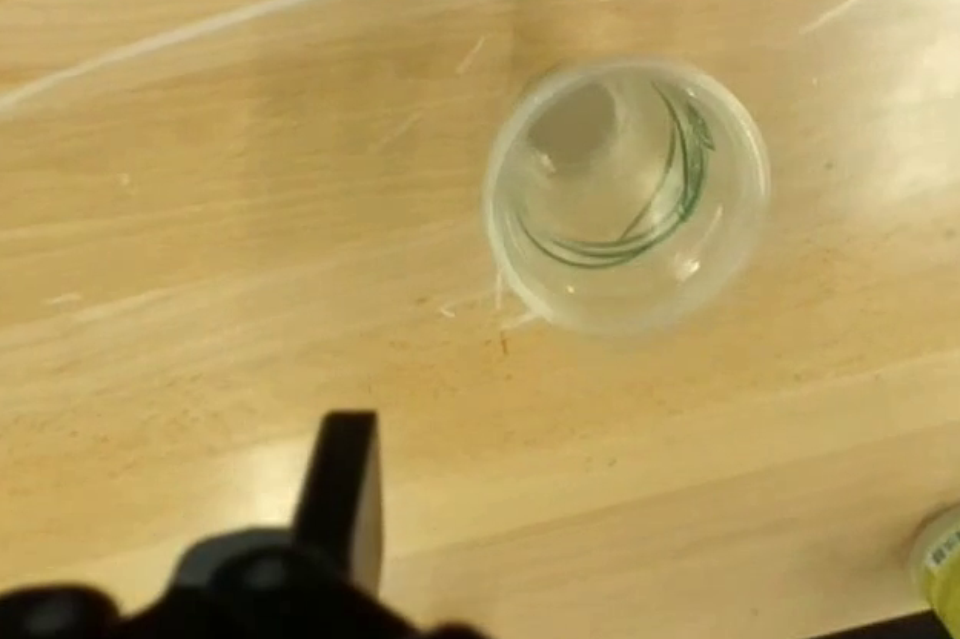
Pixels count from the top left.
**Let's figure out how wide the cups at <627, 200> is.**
12 centimetres.

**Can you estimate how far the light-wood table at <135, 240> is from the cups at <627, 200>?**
22 centimetres.

